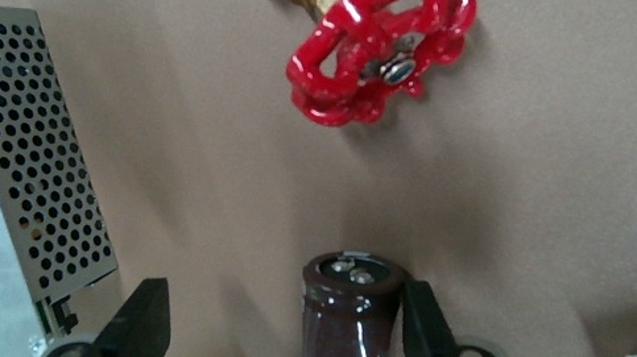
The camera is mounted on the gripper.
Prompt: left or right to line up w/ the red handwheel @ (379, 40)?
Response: right

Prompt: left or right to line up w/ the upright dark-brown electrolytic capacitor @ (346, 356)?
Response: right

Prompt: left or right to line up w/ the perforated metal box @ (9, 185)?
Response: left

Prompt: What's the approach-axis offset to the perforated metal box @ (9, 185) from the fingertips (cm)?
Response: 0.9cm

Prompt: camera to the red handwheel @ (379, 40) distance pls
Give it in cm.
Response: 10.8cm

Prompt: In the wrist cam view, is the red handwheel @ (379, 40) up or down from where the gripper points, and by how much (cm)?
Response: up by 8.5cm

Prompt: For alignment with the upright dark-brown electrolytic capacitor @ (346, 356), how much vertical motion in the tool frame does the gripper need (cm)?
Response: down by 0.1cm

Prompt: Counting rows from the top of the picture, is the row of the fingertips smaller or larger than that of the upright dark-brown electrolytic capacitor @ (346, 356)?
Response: smaller

